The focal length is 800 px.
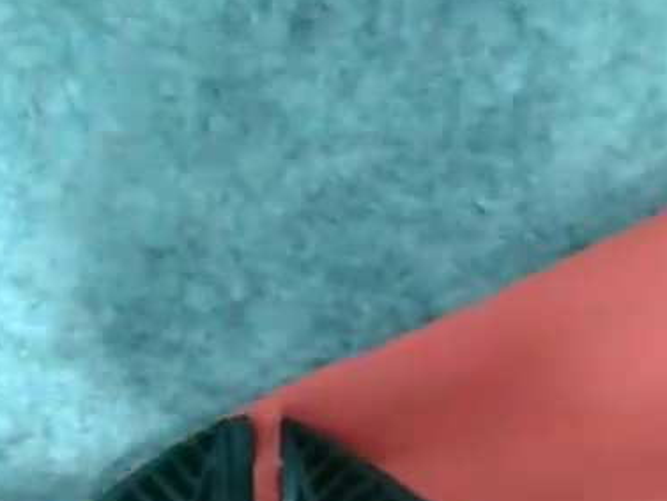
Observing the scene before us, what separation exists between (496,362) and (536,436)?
0.041 feet

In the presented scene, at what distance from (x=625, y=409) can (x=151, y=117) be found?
0.255 ft

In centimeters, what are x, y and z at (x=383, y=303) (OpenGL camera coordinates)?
(0.7, -0.8, -11.8)

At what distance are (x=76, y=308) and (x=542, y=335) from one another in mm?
68

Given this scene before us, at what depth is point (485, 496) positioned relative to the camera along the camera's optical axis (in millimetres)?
116

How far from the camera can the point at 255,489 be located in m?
0.117

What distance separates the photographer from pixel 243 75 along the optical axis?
111mm

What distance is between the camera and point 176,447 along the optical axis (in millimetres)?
117

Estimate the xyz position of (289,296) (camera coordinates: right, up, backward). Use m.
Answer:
(-0.007, -0.007, -0.118)

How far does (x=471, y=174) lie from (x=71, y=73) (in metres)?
0.057

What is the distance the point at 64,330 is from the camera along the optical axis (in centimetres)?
11.9

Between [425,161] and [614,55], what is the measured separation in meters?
0.028

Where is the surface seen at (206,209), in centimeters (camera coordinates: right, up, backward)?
(-1.8, 0.6, -11.5)

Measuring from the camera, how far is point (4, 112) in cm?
11.2

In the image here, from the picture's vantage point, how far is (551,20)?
0.360 ft

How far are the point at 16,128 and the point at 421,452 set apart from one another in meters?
0.074

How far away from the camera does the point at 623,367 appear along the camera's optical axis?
11.1 centimetres

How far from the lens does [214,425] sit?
11.9cm
